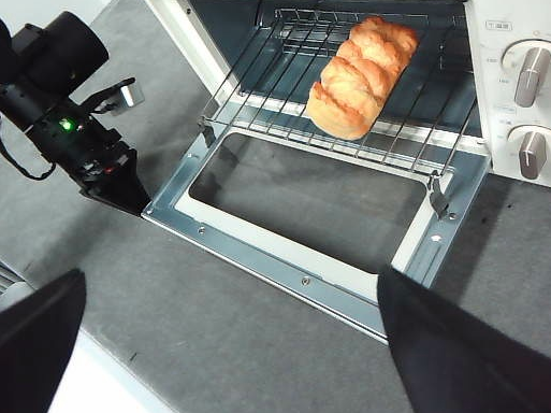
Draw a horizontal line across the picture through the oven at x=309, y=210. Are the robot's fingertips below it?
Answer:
yes
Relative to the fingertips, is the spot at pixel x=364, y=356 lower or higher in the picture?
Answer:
lower
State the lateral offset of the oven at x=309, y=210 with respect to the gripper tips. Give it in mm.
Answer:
77 mm to the right
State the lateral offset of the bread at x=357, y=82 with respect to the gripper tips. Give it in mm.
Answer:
95 mm to the right
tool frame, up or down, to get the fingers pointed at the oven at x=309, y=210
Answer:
down
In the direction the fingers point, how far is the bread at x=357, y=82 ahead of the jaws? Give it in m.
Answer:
0.261 m
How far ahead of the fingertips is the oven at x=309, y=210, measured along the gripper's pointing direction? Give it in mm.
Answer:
321 mm
